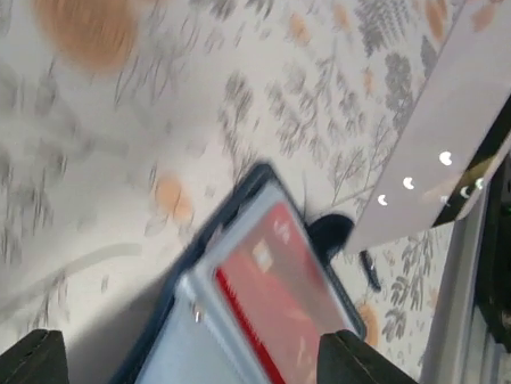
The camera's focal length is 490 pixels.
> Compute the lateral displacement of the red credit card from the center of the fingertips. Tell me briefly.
Best guess: 30 millimeters right.
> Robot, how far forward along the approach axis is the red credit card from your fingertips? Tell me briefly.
83 millimeters ahead.
